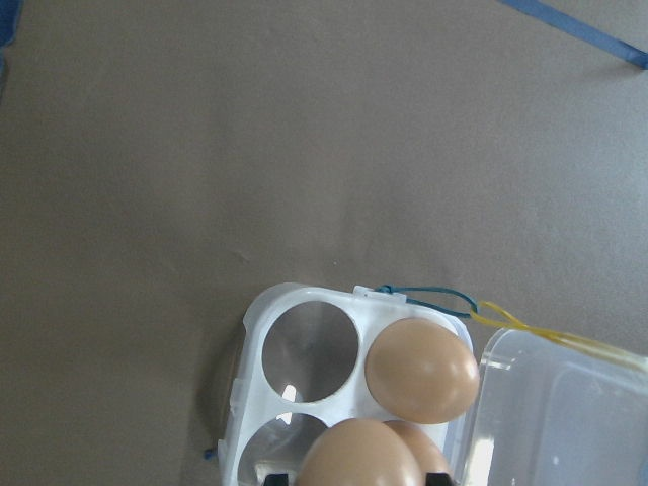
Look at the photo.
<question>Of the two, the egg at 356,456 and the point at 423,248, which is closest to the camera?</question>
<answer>the egg at 356,456</answer>
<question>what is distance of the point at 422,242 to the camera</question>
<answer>0.246m</answer>
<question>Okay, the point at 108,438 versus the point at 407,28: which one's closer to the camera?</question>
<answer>the point at 108,438</answer>
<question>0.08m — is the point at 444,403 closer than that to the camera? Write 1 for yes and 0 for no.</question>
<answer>0</answer>
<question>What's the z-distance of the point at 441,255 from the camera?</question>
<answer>0.251m</answer>
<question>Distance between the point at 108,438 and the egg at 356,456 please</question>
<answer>0.111m</answer>
